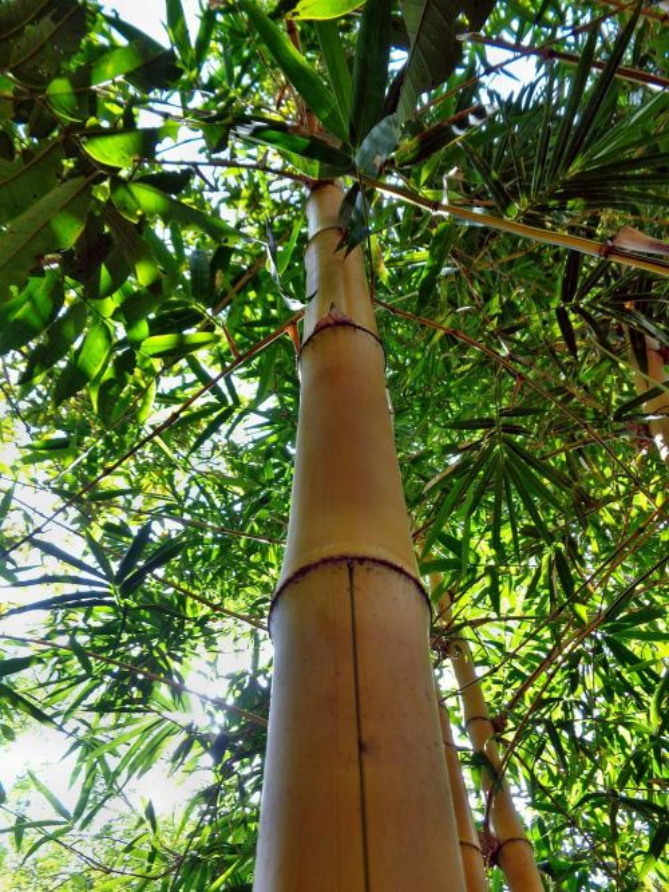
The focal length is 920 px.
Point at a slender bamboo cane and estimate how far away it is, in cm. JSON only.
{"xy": [494, 774], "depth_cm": 144.5}
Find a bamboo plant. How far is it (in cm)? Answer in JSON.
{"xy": [351, 623], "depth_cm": 68.5}
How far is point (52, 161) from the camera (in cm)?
93.1
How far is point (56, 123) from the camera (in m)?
0.94
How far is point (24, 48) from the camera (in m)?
0.88
